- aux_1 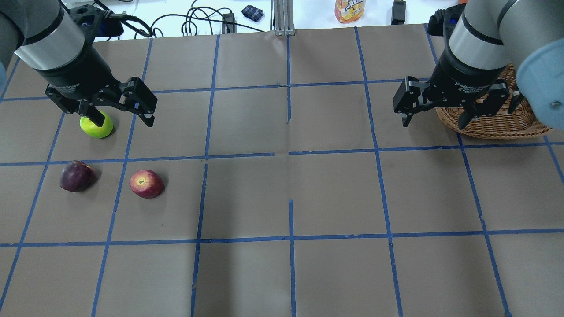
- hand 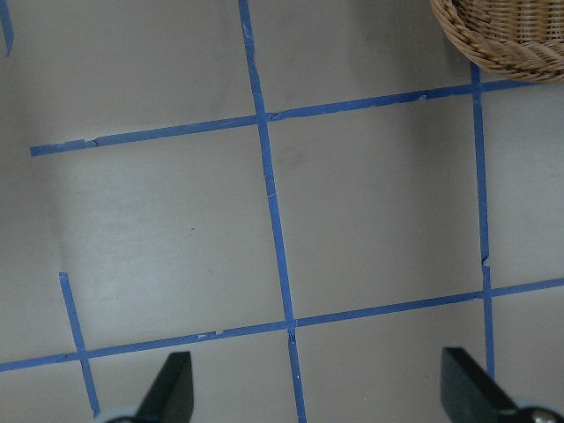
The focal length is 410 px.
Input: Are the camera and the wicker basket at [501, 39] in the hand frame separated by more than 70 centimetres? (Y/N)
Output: N
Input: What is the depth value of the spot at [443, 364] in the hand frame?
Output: 14.2 centimetres
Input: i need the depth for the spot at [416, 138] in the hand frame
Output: 45.0 centimetres
